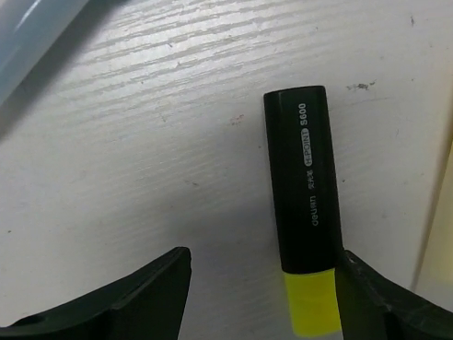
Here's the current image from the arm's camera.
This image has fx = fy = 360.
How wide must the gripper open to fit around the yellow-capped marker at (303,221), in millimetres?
I'd say 25 millimetres.

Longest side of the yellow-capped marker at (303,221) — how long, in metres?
Looks like 0.104 metres.

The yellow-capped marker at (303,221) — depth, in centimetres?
I'd estimate 14.4 centimetres.

